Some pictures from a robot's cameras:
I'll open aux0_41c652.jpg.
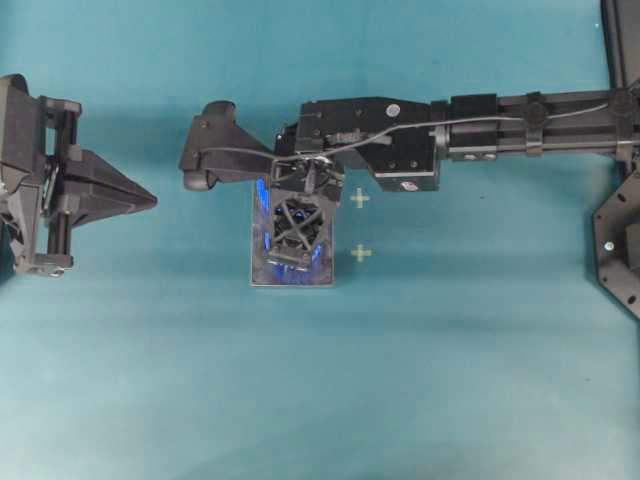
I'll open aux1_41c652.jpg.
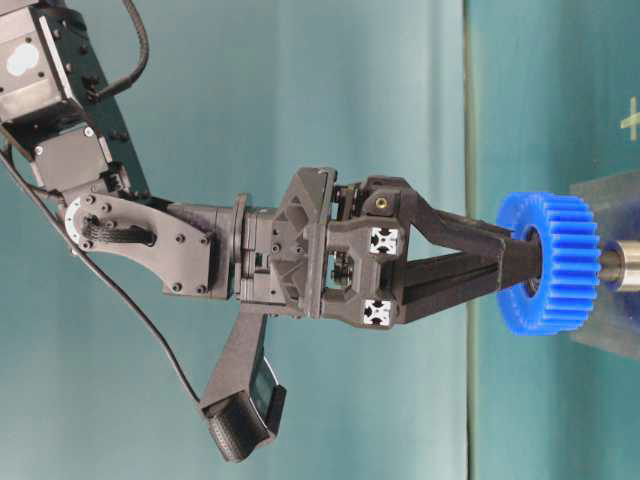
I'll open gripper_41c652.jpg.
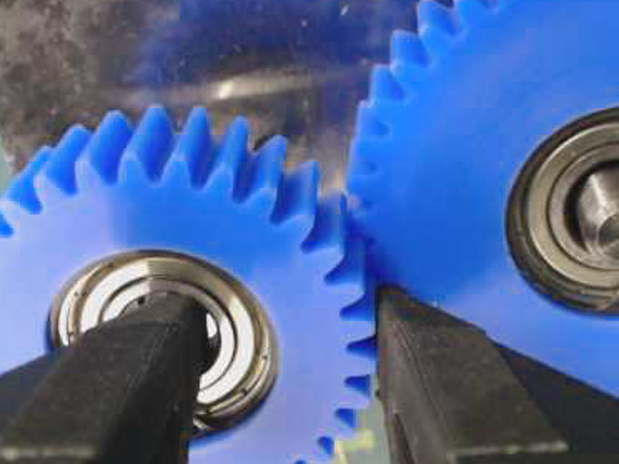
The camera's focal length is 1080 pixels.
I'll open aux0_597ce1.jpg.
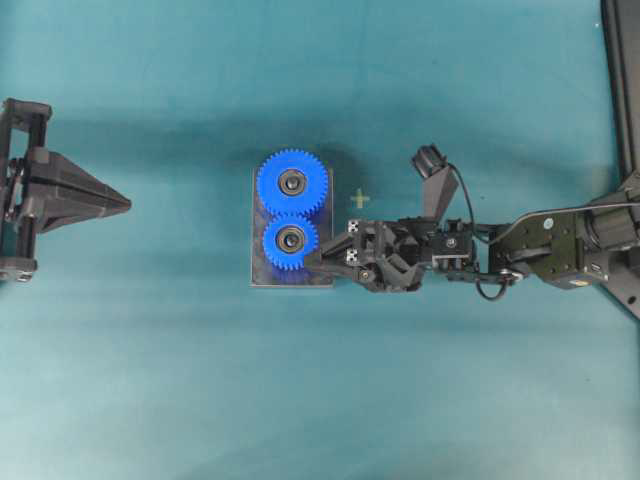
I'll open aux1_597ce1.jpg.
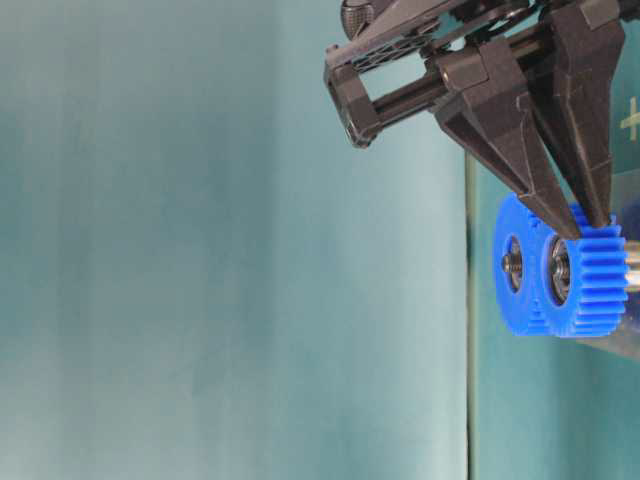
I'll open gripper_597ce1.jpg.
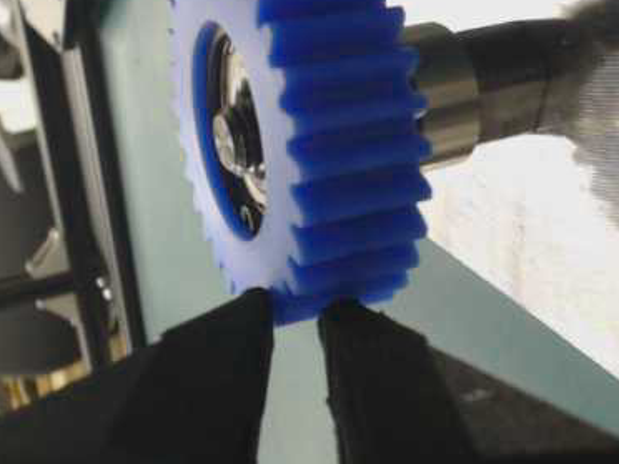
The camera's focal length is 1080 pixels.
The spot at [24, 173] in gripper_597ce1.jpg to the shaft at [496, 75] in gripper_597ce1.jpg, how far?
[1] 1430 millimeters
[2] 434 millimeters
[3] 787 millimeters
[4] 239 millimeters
1

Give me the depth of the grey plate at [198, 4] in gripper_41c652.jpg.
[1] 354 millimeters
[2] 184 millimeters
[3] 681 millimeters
2

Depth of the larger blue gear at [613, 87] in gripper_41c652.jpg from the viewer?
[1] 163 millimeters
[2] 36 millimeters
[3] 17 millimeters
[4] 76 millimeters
1

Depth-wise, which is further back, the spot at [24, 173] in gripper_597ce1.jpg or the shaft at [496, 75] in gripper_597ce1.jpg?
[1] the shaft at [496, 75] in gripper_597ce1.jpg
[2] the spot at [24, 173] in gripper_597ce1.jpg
2

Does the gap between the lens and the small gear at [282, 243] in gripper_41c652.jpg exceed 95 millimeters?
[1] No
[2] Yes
2

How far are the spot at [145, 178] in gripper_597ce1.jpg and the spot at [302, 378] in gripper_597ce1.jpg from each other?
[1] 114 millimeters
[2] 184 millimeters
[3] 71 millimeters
2

